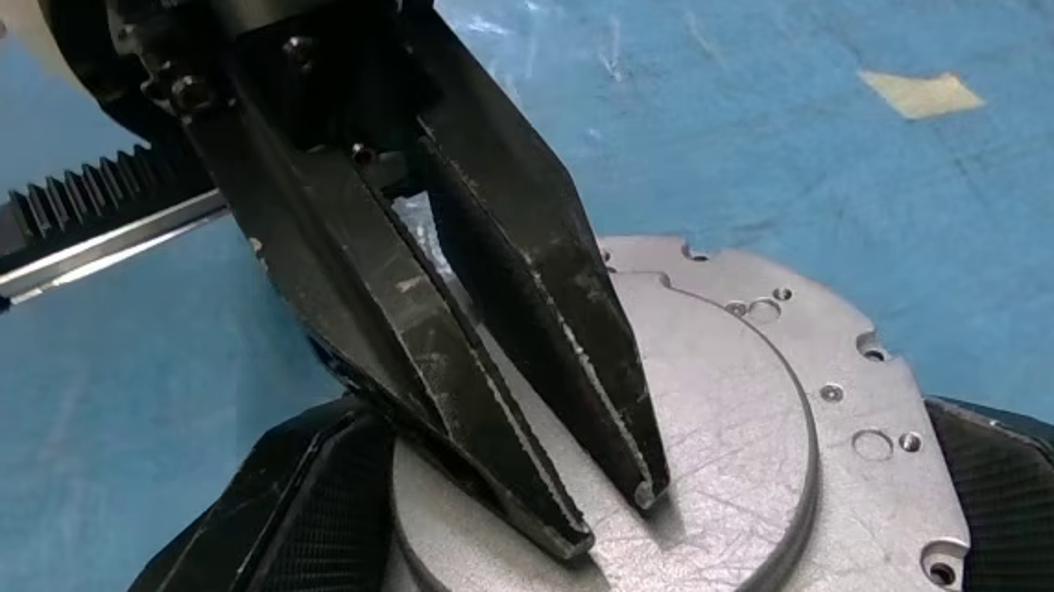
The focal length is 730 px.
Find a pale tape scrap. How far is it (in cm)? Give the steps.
Position in the image: (920, 93)
Opposite edges: (874, 93), (981, 98)
Apparent size = √((981 − 874)² + (98 − 93)²) = 107 px
Physical size ≈ 3.0 cm
Distance from the camera = focal length × physical size / apparent size = 730 × 3.0 / 107 = 20.5 cm
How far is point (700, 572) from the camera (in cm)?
7.4
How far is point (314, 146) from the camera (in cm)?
9.0
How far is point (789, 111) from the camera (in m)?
0.211
